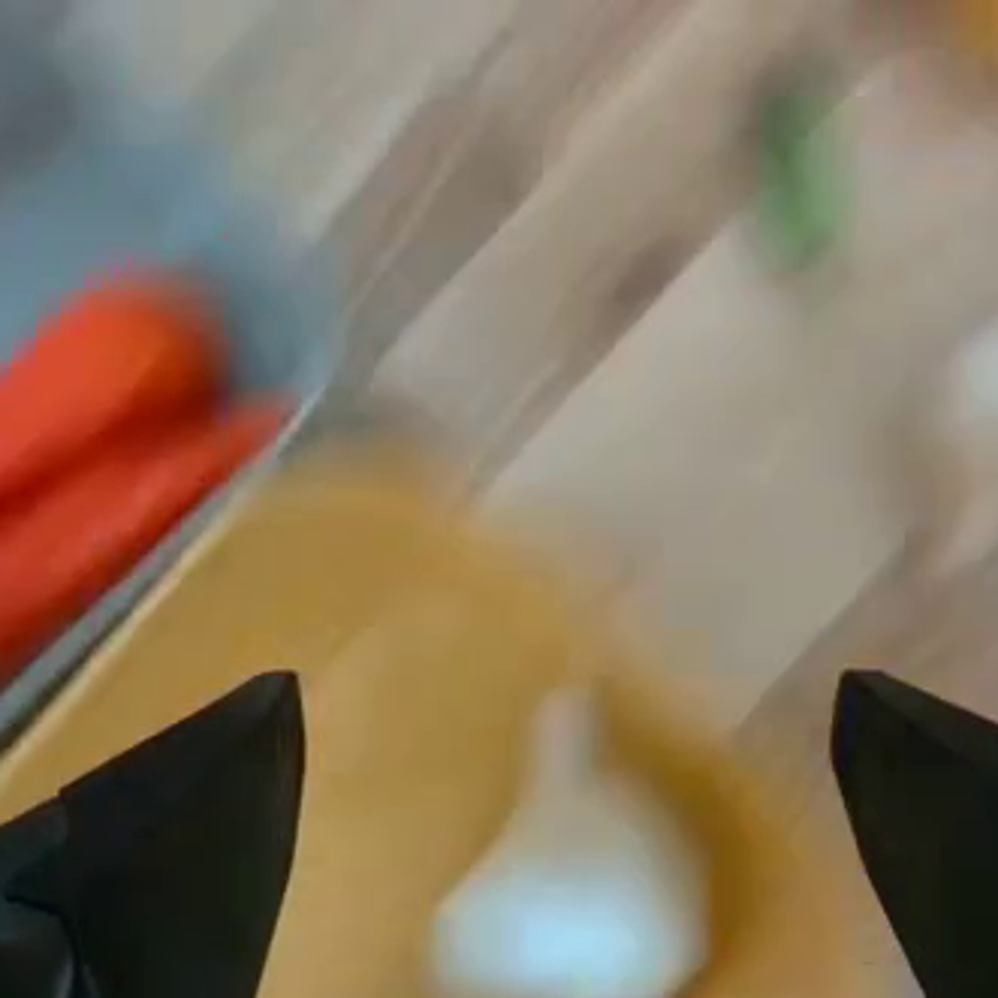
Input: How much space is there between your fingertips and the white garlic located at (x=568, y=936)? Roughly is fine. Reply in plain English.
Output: The Euclidean distance from the gripper fingertips to the white garlic located at (x=568, y=936) is 159 mm.
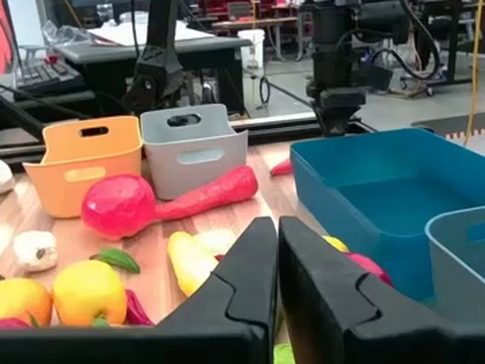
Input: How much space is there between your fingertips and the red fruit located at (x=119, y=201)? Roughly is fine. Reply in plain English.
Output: The Euclidean distance from the gripper fingertips to the red fruit located at (x=119, y=201) is 388 mm.
